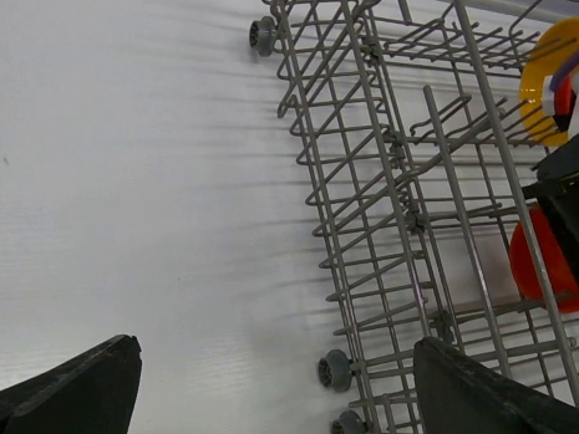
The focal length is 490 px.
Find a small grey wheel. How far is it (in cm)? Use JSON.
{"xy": [334, 367], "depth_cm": 39.3}
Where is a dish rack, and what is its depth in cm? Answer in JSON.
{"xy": [400, 103], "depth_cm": 53.4}
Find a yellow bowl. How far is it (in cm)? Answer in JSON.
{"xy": [569, 34], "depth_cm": 49.4}
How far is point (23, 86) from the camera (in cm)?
39.1
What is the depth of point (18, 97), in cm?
38.7
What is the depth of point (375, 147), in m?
0.489
